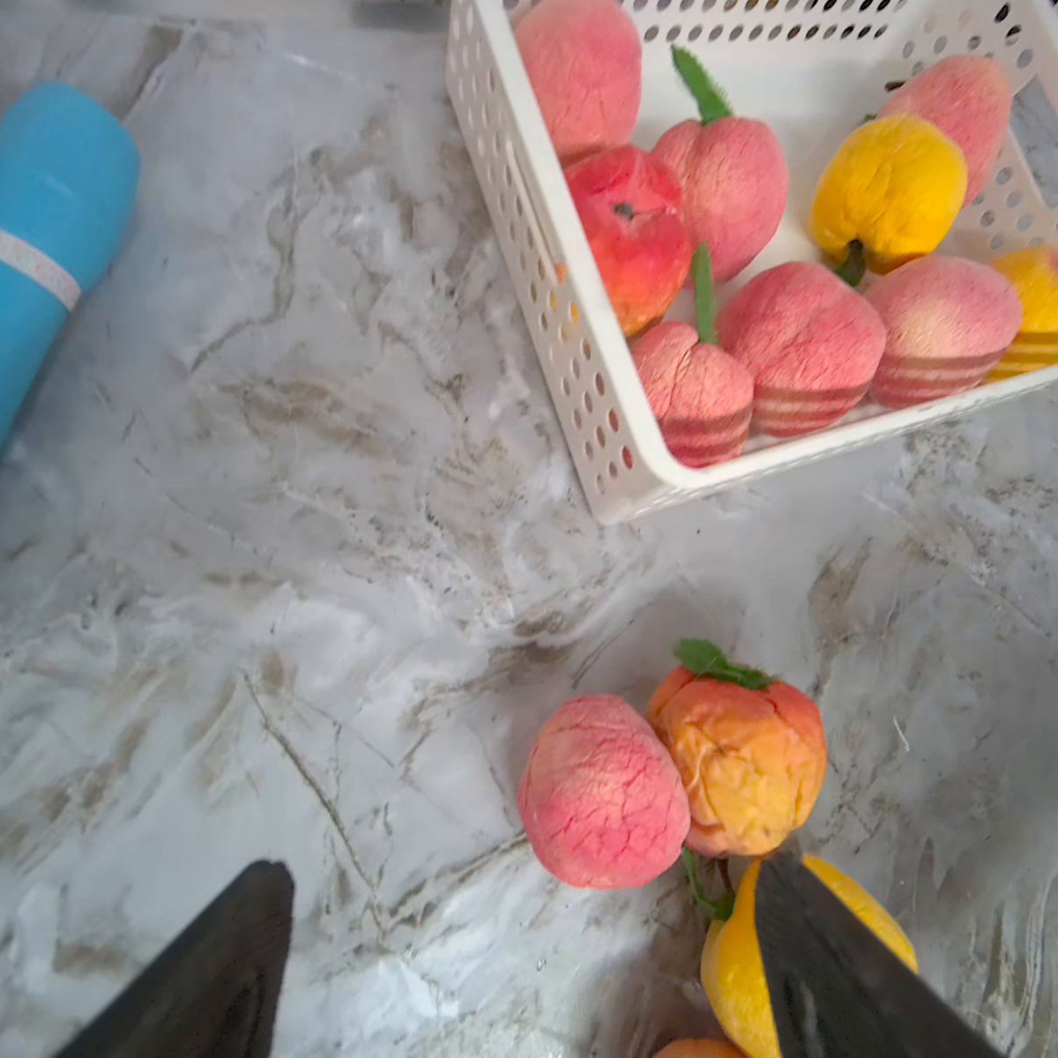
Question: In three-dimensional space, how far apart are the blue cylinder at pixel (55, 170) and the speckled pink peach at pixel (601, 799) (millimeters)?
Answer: Approximately 273 millimeters.

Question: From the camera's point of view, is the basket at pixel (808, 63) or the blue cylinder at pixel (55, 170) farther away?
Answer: It's the basket.

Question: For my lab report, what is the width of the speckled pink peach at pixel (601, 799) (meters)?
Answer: Looks like 0.055 meters.

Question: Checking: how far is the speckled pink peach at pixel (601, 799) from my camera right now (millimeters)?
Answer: It's about 191 millimeters away.

